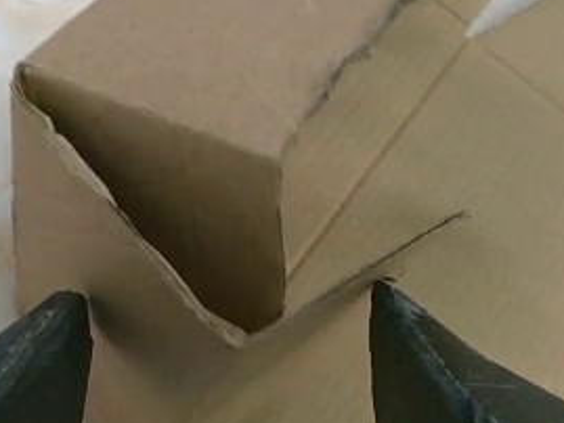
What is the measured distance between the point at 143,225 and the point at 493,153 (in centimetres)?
17.2

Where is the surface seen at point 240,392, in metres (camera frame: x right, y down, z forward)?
(-0.009, 0.036, 0.165)

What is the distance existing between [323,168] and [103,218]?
12.7 cm

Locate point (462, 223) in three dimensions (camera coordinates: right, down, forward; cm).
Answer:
(5.5, 0.3, 25.6)

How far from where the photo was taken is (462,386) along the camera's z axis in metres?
0.098

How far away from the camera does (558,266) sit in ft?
0.858

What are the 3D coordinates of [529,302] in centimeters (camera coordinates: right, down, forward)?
(7.4, 2.7, 25.2)

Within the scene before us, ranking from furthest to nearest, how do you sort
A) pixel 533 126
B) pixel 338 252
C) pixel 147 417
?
pixel 533 126, pixel 338 252, pixel 147 417

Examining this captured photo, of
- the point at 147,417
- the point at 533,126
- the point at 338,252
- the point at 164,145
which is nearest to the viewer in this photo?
the point at 164,145

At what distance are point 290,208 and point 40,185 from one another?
0.366ft

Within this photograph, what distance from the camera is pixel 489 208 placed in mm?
262

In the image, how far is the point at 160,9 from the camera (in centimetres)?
12.8

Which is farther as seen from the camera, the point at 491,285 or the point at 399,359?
the point at 491,285

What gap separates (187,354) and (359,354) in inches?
3.83

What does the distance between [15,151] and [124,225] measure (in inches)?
0.98

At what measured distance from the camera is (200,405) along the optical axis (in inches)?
5.77

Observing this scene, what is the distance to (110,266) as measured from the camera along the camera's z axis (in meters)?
0.135

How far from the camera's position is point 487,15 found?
0.994 ft

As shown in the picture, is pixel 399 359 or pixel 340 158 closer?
pixel 399 359

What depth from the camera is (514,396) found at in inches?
3.75

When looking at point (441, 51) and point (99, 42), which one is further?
point (441, 51)

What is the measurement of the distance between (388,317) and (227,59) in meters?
0.047

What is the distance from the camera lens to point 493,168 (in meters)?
0.270
